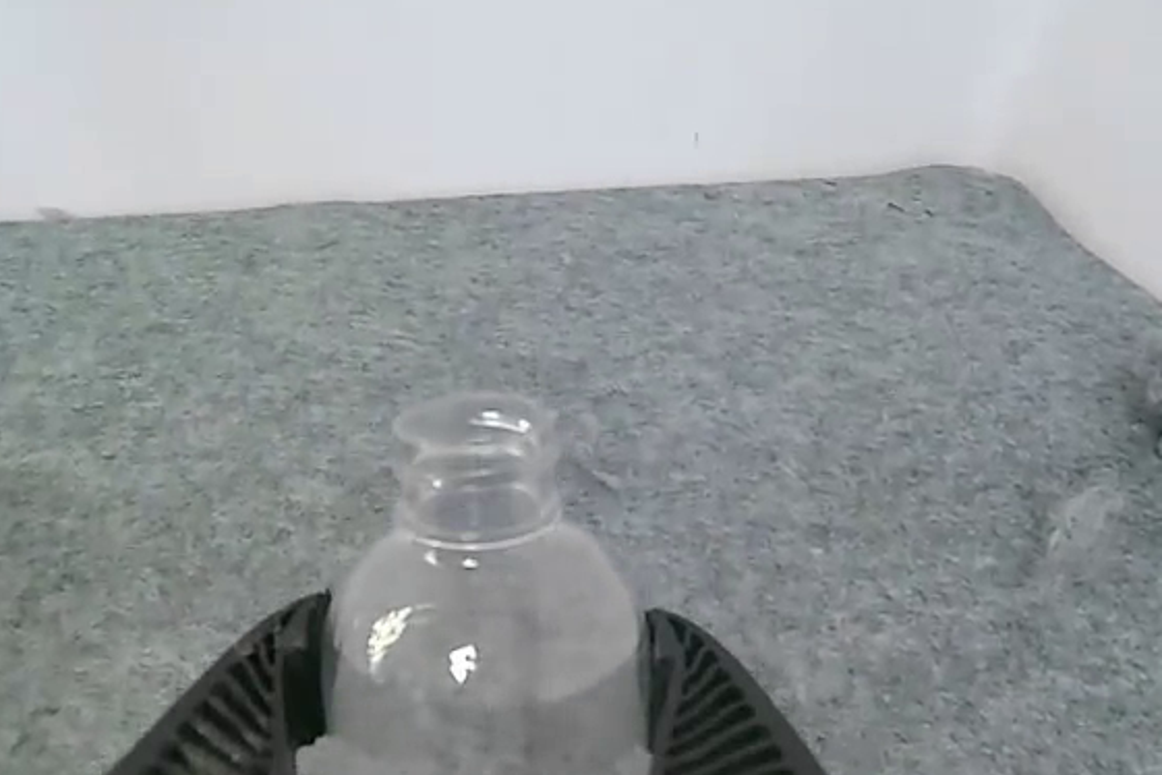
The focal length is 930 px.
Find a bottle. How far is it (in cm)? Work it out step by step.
Pixel: (487, 657)
Endpoints: (326, 665), (643, 665)
Size in pixels = 643 - 326 = 317 px
True size: about 4.1 cm
Distance = focal length * true size / size in pixels = 930 * 4.1 / 317 = 12.0 cm
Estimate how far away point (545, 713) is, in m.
0.117
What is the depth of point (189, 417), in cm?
32.5
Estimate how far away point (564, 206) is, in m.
0.443
